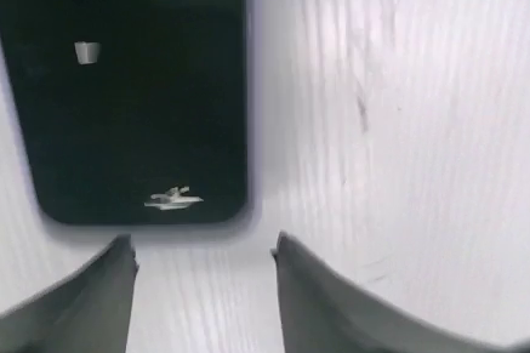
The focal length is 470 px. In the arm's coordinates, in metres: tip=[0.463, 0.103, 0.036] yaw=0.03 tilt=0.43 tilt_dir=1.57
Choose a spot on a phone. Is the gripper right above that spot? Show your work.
Phone: at (125, 51)
Going straight down, the gripper lands at: (205, 225)
Gap right in the picture ≈ -0.022 m
Gap up in the picture ≈ 0.058 m
Picture right, in the arm's axes = (cos(yaw), sin(yaw)) = (cos(0.03), sin(0.03)) = (1.000, 0.030)
Picture up, in the arm's axes = (-sin(yaw), cos(yaw)) = (-0.030, 1.000)
Move = gap right × picture right + gap up × picture up = -0.022 × (1.000, 0.030) + 0.058 × (-0.030, 1.000) = (-0.024, 0.057) m
Target = tip + move = (0.463, 0.103) + (-0.024, 0.057) = (0.439, 0.160) m
Distance to move = √((-0.024)² + 0.057²) = 0.062 m
Lined up (within 0.02 m)? 0.062 ≥ 0.02, so no
